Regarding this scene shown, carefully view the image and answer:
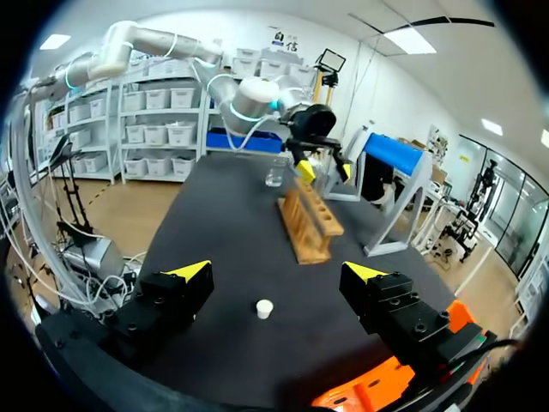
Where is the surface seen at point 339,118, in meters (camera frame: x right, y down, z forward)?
(0.943, -1.263, 2.488)

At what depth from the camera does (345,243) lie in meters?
0.414

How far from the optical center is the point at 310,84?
1747 mm

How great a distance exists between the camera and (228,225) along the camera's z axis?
15.95 inches

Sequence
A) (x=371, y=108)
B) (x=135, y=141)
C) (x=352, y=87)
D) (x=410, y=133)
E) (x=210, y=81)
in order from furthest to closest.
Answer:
1. (x=410, y=133)
2. (x=371, y=108)
3. (x=352, y=87)
4. (x=135, y=141)
5. (x=210, y=81)

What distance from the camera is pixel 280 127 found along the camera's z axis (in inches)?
96.14

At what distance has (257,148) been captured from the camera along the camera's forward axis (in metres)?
1.936

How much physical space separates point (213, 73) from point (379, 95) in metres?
3.049

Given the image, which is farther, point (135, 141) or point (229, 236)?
point (135, 141)

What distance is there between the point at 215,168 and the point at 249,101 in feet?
1.202

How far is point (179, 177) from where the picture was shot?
1977 millimetres

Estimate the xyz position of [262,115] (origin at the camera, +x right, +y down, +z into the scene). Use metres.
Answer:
(-0.042, -0.236, 0.462)

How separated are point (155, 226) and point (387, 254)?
1.687 meters

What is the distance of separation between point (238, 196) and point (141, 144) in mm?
2023

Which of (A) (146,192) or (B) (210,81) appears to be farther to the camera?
(A) (146,192)

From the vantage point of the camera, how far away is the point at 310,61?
1990mm

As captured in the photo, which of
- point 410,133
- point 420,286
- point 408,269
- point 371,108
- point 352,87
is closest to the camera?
point 420,286

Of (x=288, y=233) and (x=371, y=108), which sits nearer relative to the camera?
(x=288, y=233)

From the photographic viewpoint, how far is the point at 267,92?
1.310ft

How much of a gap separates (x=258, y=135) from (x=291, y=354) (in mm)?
2384

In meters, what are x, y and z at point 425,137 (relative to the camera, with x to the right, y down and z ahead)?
(3.361, -1.439, 2.939)

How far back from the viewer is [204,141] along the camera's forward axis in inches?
71.89

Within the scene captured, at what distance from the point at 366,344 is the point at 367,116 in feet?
10.446
